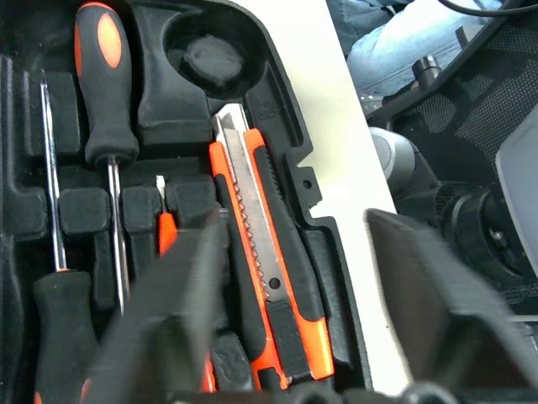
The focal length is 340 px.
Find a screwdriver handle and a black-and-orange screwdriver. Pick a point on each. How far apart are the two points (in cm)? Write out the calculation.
Screwdriver handle: pixel (102, 46), depth ≈ 15.7 cm
Black-and-orange screwdriver: pixel (166, 231), depth ≈ 14.2 cm
Difference across the image ≈ 9.3 cm
Depth difference = 15.7 - 14.2 = 1.5 cm
Total distance = √(difference across the image² + depth difference²) = √(9.3² + 1.5²) = 9.4 cm
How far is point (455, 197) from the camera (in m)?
0.31
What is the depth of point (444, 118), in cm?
50.5
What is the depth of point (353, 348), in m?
0.15
